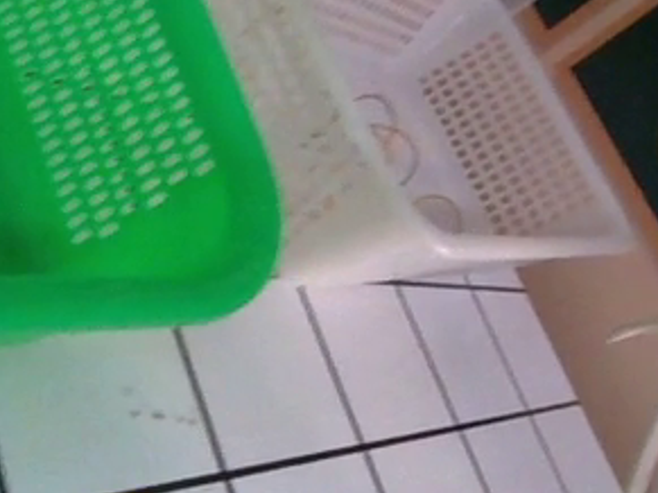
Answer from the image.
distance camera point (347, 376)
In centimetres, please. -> Point (347, 376) sits about 48 cm away.
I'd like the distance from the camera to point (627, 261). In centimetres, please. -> It's 74 cm away.
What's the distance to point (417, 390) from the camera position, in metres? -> Around 0.53 m.
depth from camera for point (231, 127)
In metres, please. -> 0.34 m.
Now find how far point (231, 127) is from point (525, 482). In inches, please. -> That's roughly 13 in.
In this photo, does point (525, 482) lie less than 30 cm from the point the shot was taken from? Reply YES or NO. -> NO
